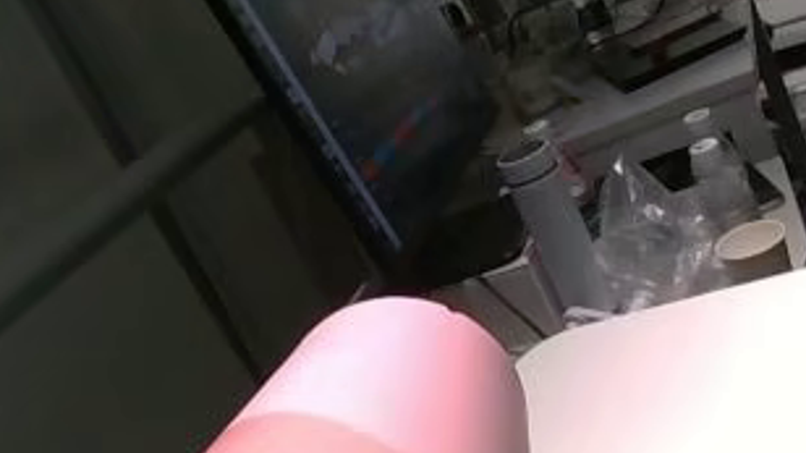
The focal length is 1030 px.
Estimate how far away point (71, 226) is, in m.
0.904
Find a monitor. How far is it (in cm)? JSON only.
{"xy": [325, 6], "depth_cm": 117.1}
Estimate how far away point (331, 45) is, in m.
1.135
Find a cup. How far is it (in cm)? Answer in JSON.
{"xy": [749, 250], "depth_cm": 102.1}
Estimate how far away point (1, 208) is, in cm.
114.5
